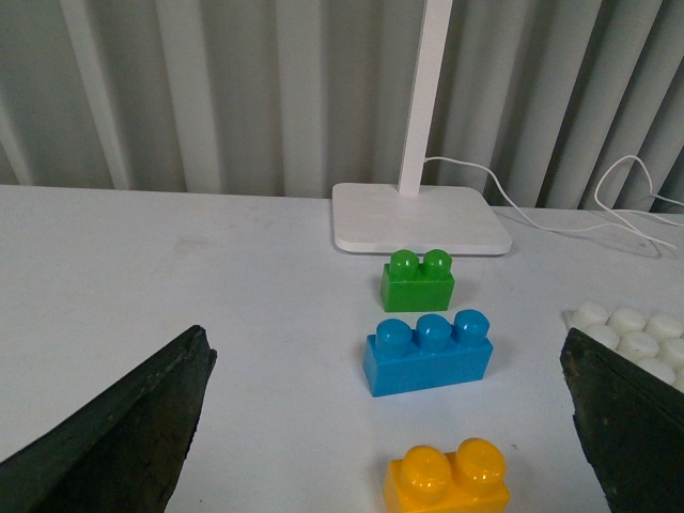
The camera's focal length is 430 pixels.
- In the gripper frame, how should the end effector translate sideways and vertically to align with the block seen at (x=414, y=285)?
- 5.8 centimeters right, 15.3 centimeters down
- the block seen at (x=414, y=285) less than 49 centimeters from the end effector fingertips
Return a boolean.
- true
